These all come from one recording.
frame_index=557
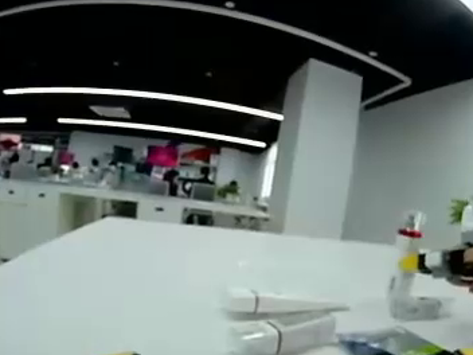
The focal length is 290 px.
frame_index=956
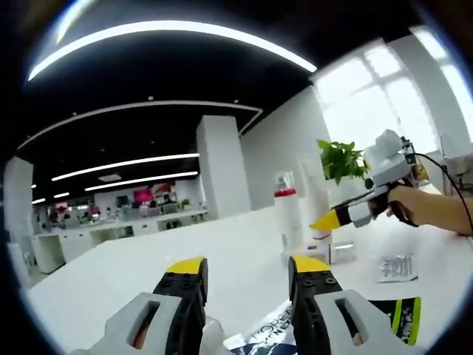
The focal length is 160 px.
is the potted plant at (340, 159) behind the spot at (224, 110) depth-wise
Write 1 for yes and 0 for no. 0
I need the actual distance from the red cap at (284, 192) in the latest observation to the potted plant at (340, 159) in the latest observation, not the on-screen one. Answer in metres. 0.65 m
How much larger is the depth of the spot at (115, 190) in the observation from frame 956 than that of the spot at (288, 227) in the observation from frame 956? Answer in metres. 3.22 m
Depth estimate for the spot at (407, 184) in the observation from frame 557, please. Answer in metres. 2.73 m
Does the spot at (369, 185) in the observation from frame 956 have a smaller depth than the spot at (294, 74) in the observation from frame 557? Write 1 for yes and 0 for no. 1
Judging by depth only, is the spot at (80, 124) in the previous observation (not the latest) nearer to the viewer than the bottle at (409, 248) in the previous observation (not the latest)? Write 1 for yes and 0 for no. 0
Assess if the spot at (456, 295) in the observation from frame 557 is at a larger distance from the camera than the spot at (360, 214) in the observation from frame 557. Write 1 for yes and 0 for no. 0
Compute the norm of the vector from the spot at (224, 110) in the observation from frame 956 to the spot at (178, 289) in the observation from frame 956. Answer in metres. 3.32 m
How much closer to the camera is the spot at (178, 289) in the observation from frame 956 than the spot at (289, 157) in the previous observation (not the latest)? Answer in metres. 3.06 m
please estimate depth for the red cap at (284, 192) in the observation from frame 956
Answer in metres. 0.30 m
